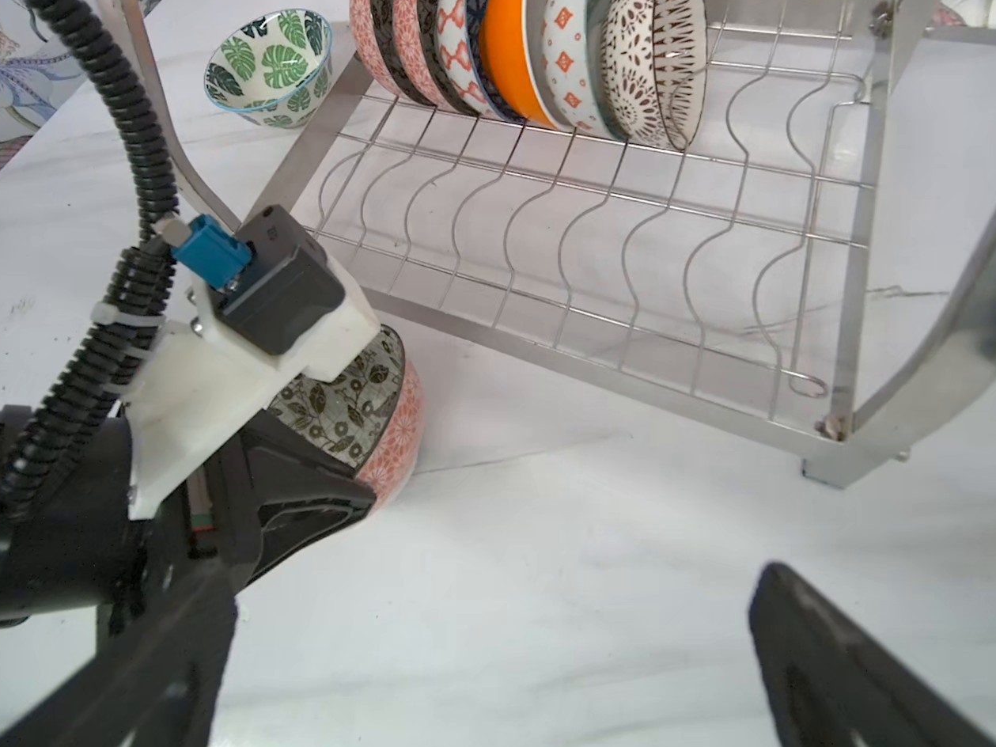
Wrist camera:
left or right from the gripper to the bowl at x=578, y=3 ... right
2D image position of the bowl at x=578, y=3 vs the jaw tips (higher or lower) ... higher
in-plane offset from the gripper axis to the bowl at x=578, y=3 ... right by 48 millimetres, then up by 92 millimetres
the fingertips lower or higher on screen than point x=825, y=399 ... lower
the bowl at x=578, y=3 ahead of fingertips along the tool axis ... 274 millimetres
